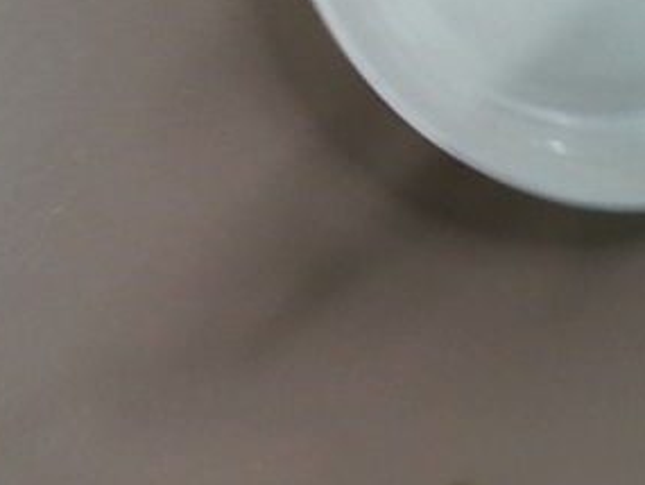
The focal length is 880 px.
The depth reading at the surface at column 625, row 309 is 27.0 centimetres.
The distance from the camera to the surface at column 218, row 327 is 25.5 centimetres.
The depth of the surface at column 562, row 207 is 26.0 centimetres.
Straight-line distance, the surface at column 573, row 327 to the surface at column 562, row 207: 3.8 centimetres.
